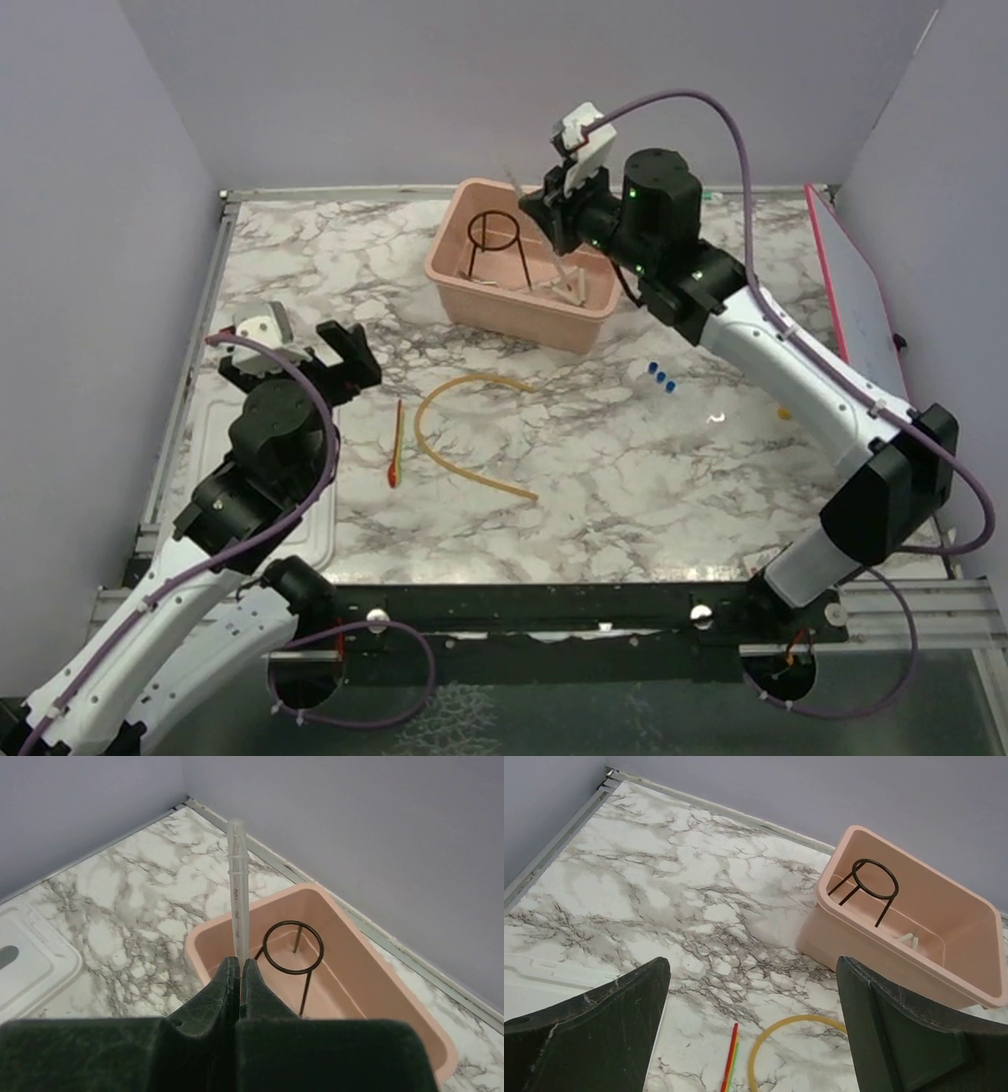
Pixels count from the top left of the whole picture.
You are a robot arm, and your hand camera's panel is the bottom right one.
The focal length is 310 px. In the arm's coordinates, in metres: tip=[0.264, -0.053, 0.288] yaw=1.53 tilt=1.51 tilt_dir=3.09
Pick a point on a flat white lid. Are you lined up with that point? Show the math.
Flat white lid: pixel (509, 978)
Going straight down, the gripper lands at: (689, 1075)
Gap right in the picture ≈ -0.218 m
Gap up in the picture ≈ 0.085 m
Picture right, in the arm's axes = (cos(yaw), sin(yaw)) = (cos(1.53), sin(1.53)) = (0.041, 0.999)
Picture up, in the arm's axes = (-sin(yaw), cos(yaw)) = (-0.999, 0.041)
Move = gap right · picture right + gap up · picture up = -0.218 · (0.041, 0.999) + 0.085 · (-0.999, 0.041) = (-0.094, -0.214) m
Target = tip + move = (0.264, -0.053) + (-0.094, -0.214) = (0.170, -0.267) m
Length of the move = √((-0.094)² + (-0.214)²) = 0.234 m
Lined up (within 0.02 m)? 0.234 ≥ 0.02, so no
